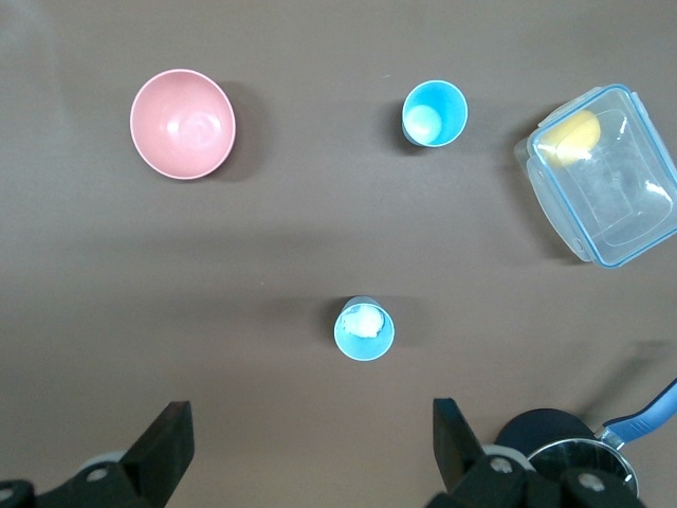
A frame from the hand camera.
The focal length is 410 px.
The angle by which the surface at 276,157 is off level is 0°.
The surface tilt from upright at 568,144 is 89°.
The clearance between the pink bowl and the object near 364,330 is 9.9 in.
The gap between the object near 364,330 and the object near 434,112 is 8.1 in.
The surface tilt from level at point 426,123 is 6°.
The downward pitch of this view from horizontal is 81°.
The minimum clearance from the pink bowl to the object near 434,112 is 8.6 in.
